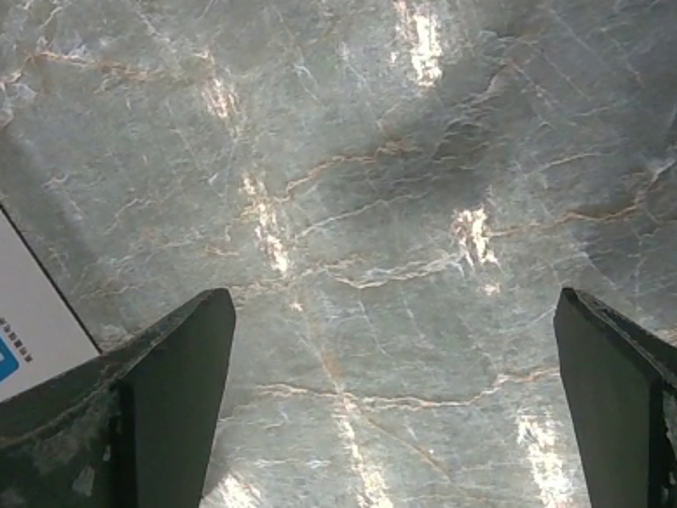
Q: Between the spot at pixel <405, 456> and the spot at pixel <662, 4>, which is at greater depth?
(A) the spot at pixel <405, 456>
(B) the spot at pixel <662, 4>
A: (A)
Q: The spot at pixel <485, 377> — depth?
(A) 177 mm
(B) 90 mm
A: (A)
Q: Distance of the spot at pixel <416, 60> relative to the spot at pixel <662, 4>?
(A) 51 mm
(B) 94 mm
(C) 15 mm
(D) 28 mm
A: (A)
